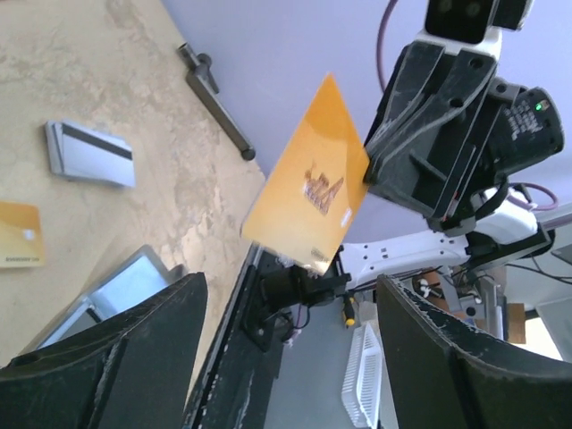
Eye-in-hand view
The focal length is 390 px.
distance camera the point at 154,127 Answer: 0.554 m
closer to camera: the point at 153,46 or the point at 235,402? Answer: The point at 235,402
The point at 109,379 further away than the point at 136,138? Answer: No
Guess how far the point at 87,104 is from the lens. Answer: 0.456 m
